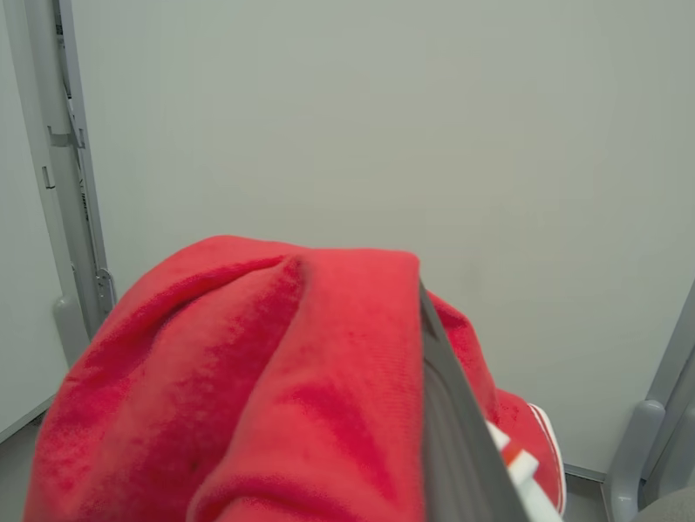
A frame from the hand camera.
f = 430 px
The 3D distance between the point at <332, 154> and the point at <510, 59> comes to 26.6 centimetres.
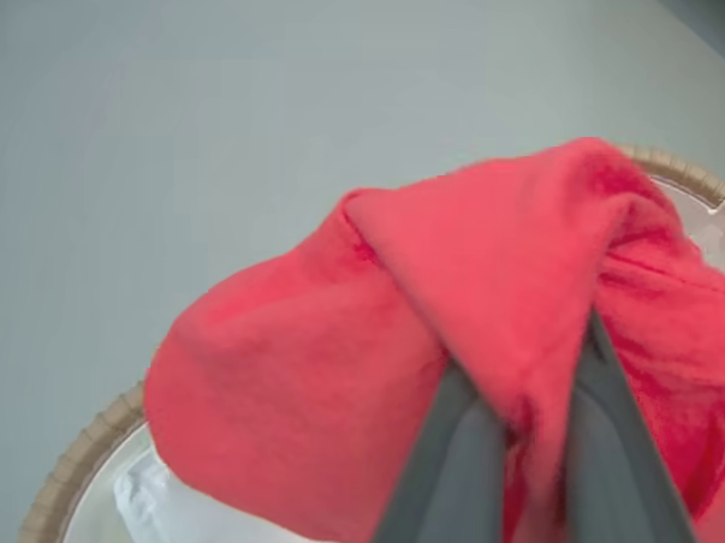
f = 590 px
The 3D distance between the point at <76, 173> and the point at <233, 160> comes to 10.5 centimetres.
